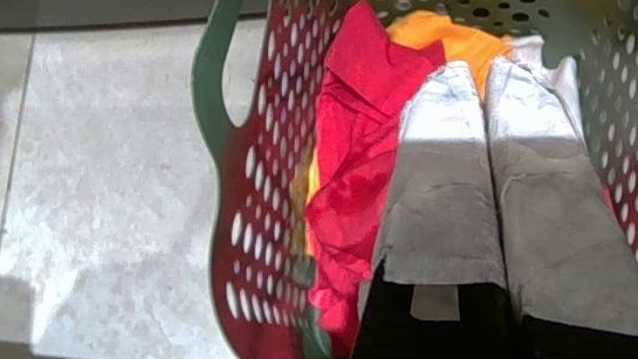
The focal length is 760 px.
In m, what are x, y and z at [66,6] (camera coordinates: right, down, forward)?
(-0.240, -0.168, 0.750)

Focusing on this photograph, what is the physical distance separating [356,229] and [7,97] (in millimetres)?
413

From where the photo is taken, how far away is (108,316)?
0.728 meters

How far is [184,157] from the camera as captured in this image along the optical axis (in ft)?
2.517

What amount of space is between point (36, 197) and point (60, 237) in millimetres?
48

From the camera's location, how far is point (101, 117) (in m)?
0.781

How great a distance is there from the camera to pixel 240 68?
789 mm

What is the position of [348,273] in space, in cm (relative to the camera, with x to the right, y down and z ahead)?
(2.5, 7.4, 62.2)

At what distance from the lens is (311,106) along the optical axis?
2.125 ft

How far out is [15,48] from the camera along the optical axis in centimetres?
80.6

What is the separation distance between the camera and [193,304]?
0.727m

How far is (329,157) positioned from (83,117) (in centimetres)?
27.8

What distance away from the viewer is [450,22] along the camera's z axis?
0.696m

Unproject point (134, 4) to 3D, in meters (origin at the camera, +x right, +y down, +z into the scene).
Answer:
(-0.178, -0.172, 0.751)

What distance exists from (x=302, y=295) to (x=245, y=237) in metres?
0.142

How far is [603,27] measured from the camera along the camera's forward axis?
62.3 centimetres

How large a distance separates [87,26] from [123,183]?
6.95 inches
